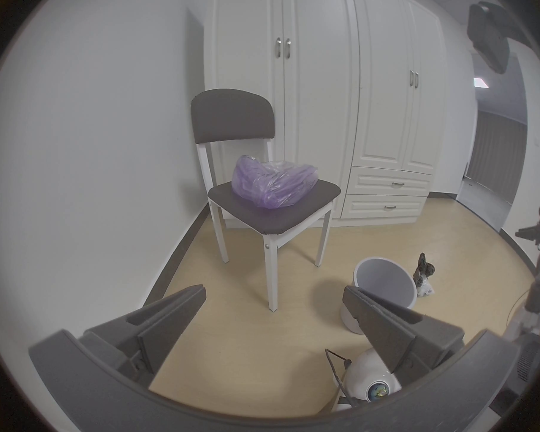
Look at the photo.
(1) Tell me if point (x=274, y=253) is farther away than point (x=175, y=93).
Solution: No
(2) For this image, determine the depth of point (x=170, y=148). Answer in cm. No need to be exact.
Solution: 70
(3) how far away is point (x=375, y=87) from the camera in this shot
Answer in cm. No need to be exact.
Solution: 55
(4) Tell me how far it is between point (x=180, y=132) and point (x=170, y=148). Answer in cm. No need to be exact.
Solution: 16
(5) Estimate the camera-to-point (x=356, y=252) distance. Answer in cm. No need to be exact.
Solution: 82
